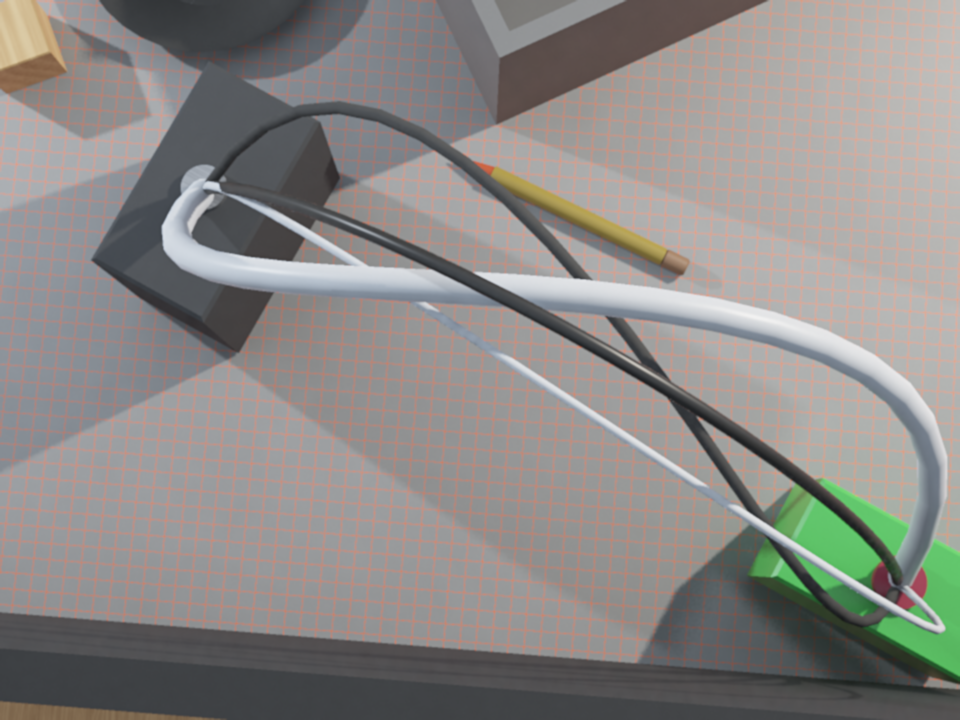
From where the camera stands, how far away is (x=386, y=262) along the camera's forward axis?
0.875 metres

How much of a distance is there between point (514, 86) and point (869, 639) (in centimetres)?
34.2

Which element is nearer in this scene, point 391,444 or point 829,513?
point 829,513

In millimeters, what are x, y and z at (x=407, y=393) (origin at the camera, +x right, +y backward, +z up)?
(-40, -866, -18)

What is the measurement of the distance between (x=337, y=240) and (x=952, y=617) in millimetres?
379

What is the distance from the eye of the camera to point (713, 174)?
2.893 feet

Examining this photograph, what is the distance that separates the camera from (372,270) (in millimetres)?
615

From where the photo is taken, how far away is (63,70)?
88.3cm

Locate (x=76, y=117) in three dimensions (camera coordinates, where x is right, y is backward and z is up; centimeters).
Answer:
(-22.5, -88.5, 13.5)

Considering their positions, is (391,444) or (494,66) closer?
(494,66)

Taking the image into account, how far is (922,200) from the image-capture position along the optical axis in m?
0.880

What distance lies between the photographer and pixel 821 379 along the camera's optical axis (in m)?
0.868

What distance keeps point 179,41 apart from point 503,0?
0.596 feet

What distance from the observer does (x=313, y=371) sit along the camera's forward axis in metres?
0.867

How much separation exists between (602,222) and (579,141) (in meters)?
0.051

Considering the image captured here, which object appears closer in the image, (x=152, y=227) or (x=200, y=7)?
(x=152, y=227)

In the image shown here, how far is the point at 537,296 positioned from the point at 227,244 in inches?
8.39

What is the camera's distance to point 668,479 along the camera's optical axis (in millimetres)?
861

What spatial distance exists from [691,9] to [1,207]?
393 mm

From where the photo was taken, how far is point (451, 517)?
2.814ft

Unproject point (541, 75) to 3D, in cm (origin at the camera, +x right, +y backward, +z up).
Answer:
(3.2, -83.0, 14.9)
